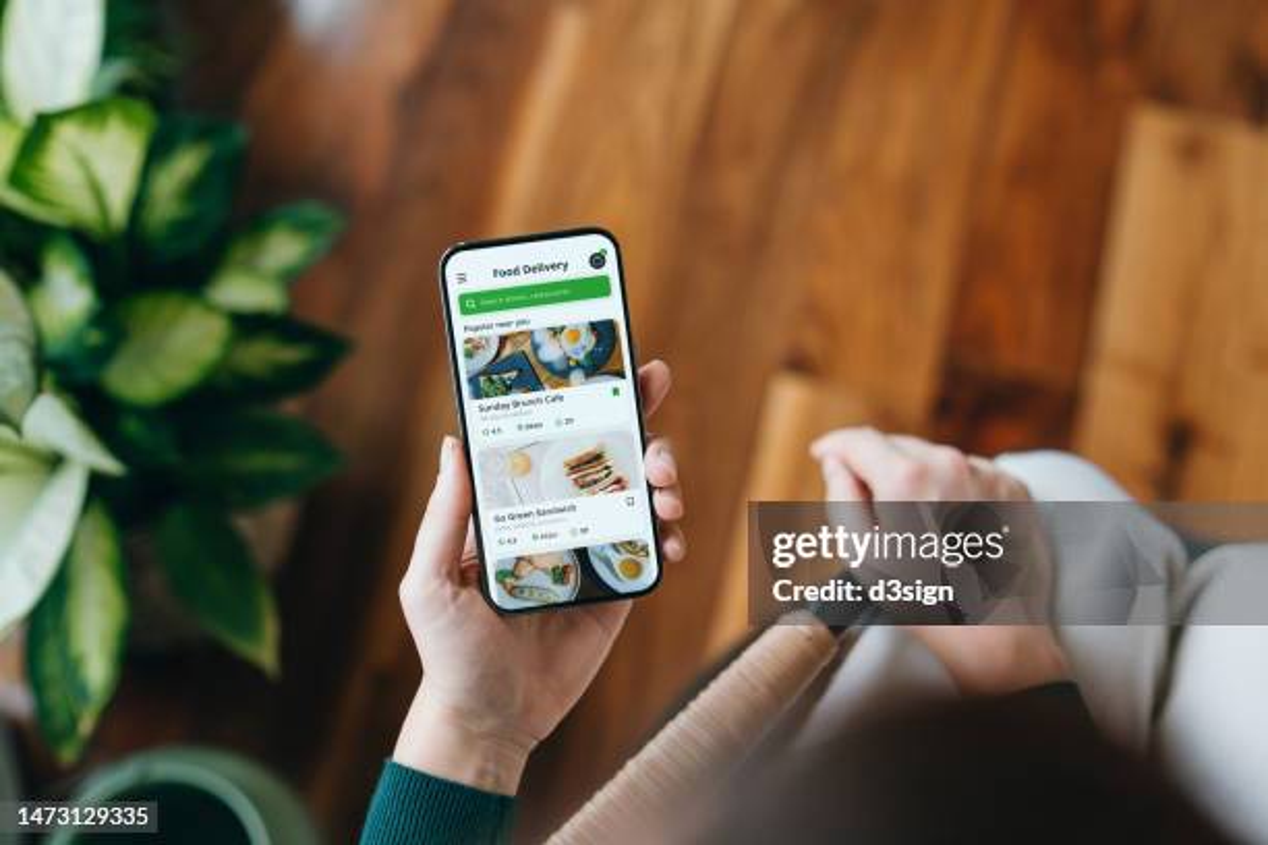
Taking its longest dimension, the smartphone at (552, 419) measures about 0.15 m.
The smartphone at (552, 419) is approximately 0.07 m in width.
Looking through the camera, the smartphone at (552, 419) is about 0.60 m away.
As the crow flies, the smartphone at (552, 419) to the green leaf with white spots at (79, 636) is 0.30 m.
